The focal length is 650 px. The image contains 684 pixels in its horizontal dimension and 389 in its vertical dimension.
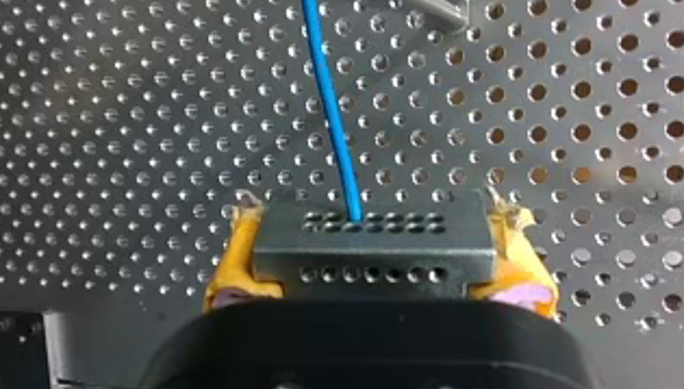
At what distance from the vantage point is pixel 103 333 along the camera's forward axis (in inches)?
18.40

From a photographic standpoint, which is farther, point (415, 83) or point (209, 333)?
point (415, 83)

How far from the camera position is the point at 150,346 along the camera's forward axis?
1.481ft

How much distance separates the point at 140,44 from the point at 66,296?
7.37 inches

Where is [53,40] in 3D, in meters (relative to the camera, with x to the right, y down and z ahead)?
(-0.186, -0.100, 0.436)

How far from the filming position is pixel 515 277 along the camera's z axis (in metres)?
0.111

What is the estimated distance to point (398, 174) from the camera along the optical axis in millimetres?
358

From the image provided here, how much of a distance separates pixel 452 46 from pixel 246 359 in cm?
28.1

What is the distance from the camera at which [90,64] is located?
1.416 feet

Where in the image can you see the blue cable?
(326, 77)

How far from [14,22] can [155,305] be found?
0.207 meters

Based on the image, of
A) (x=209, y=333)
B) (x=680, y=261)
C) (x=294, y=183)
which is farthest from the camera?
(x=294, y=183)

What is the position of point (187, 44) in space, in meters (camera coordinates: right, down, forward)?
(-0.094, -0.092, 0.410)

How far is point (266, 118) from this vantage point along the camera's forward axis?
39.0 centimetres

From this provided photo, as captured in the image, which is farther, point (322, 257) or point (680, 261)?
point (680, 261)

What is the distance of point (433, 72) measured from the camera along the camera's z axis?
0.340 metres

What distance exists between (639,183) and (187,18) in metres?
0.275

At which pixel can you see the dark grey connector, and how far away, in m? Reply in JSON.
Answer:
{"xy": [368, 244], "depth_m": 0.111}

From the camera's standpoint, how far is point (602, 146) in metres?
0.313
